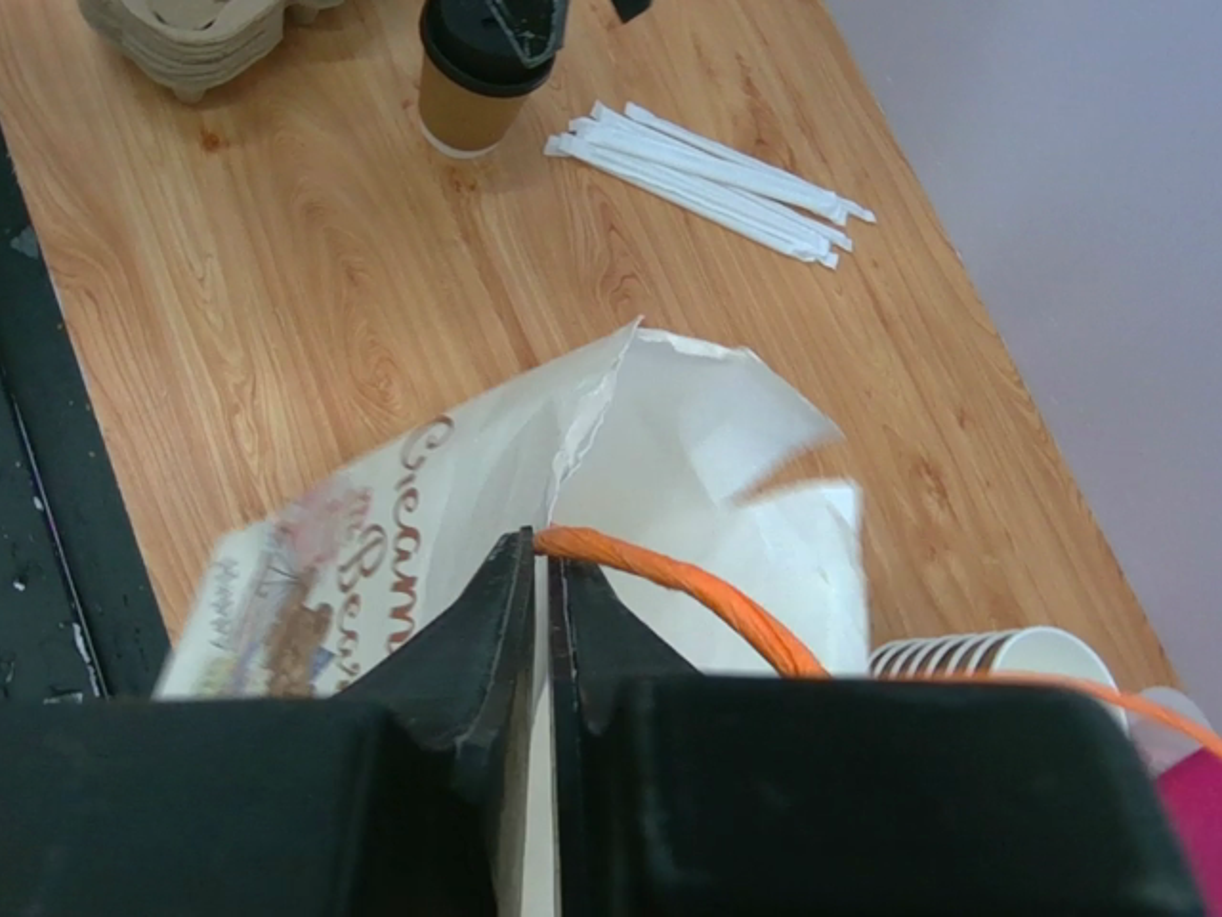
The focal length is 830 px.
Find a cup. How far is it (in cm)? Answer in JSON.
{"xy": [480, 85], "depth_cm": 51.2}
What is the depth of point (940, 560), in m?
0.636
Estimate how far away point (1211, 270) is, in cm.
57.6
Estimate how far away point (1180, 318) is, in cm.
60.1
